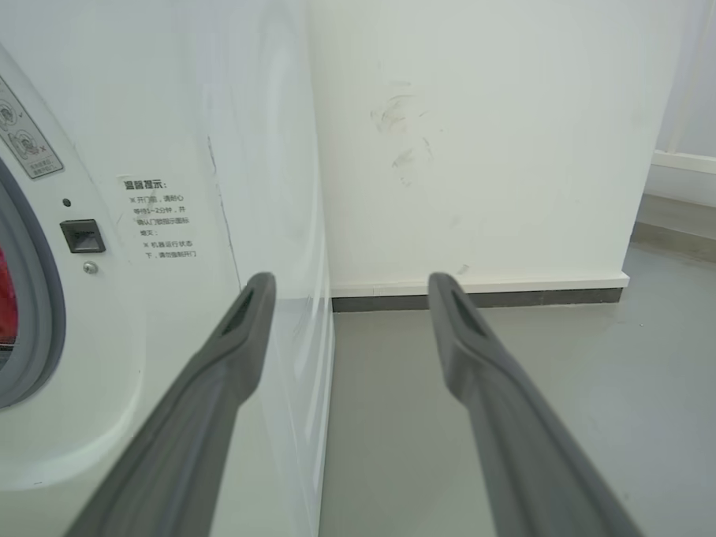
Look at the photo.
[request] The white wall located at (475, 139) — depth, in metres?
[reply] 0.786 metres.
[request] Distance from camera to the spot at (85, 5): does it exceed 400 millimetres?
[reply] Nope.
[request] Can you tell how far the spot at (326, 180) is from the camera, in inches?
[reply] 32.9 inches.
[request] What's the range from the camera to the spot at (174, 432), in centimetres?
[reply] 6.6 centimetres.
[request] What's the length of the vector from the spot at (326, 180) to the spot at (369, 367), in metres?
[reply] 0.408 metres.
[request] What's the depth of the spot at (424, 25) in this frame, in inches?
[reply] 27.4 inches.
